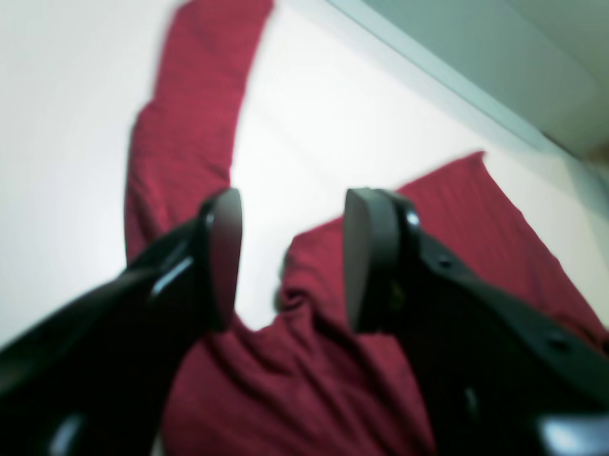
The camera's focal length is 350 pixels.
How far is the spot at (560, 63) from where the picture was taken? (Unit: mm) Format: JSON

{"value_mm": 532}

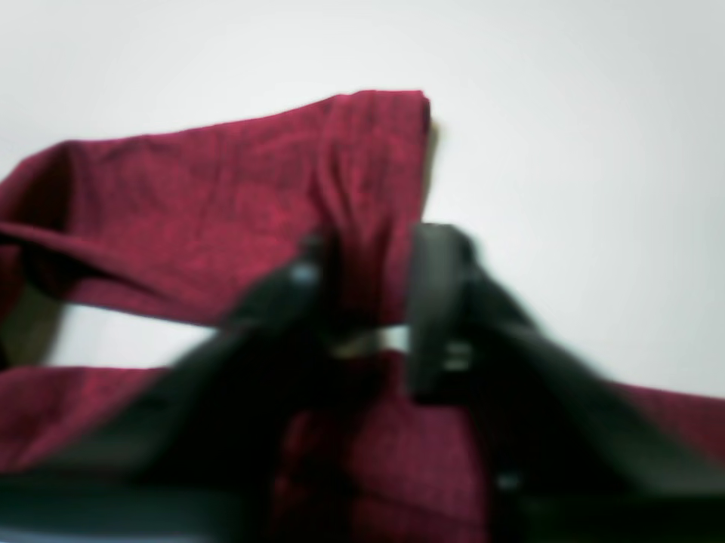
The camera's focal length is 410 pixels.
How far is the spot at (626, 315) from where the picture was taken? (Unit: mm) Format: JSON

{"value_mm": 112}

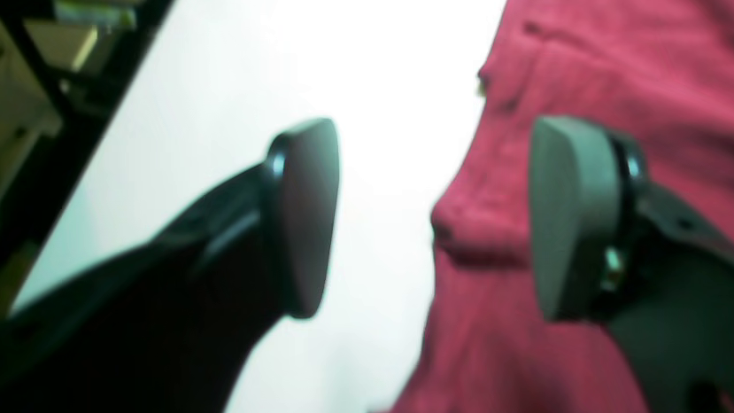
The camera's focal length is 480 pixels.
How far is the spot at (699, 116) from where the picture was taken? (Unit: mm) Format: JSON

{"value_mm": 167}

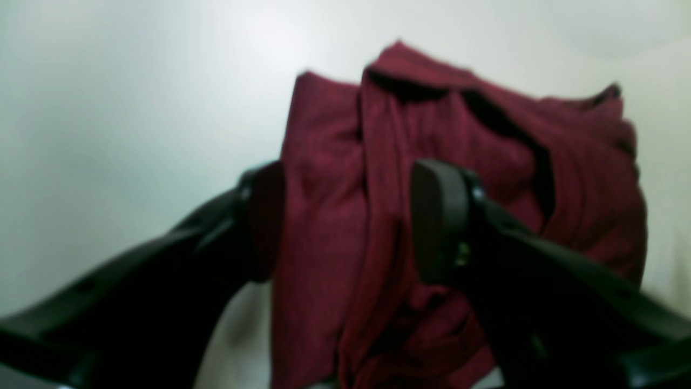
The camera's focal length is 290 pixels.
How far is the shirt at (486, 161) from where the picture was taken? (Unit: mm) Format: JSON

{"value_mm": 162}

